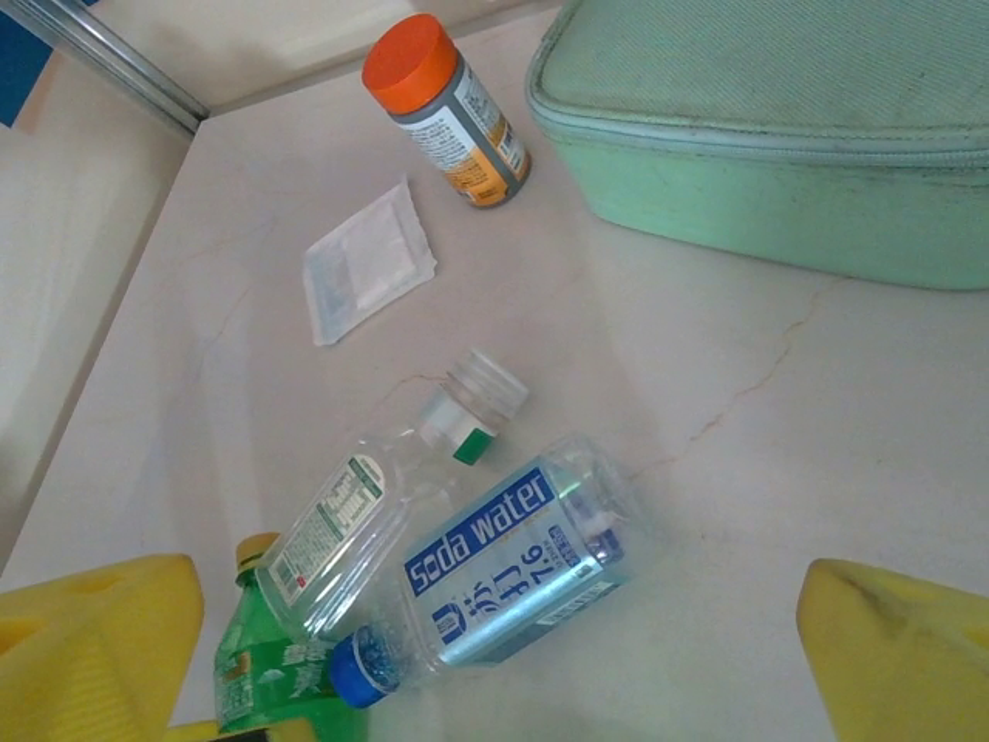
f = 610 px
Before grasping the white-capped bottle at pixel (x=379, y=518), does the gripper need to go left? Yes.
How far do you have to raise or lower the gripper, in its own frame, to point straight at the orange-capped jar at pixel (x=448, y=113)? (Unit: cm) The TCP, moving up or down in the gripper's own frame to center on the orange-capped jar at pixel (x=448, y=113), needs to go 4.9 cm up.
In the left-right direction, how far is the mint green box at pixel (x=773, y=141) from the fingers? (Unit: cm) Around 9.6 cm right.
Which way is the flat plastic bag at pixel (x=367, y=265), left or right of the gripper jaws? Should be left.
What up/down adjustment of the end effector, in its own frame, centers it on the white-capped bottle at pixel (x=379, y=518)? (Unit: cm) For the arm to point straight at the white-capped bottle at pixel (x=379, y=518), its up/down shift in the gripper's own frame is 11.4 cm down.
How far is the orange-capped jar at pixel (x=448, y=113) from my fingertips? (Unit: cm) Around 29.1 cm to the orange-capped jar at pixel (x=448, y=113).
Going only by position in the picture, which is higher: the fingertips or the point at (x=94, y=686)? In the picture, the fingertips appear higher than the point at (x=94, y=686).
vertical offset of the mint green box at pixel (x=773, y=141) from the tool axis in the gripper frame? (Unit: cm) The up/down offset of the mint green box at pixel (x=773, y=141) from the tool axis, in the gripper frame, is 4.9 cm up.
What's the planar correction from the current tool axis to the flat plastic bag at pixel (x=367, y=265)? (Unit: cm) The alignment correction needed for the flat plastic bag at pixel (x=367, y=265) in the gripper frame is 9.3 cm left and 5.4 cm down.
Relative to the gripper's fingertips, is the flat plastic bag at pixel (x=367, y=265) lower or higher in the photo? The flat plastic bag at pixel (x=367, y=265) is higher in the photo.
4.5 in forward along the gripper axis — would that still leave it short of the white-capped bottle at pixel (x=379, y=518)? Yes.
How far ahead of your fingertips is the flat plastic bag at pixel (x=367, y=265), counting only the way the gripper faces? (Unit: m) Roughly 0.348 m.
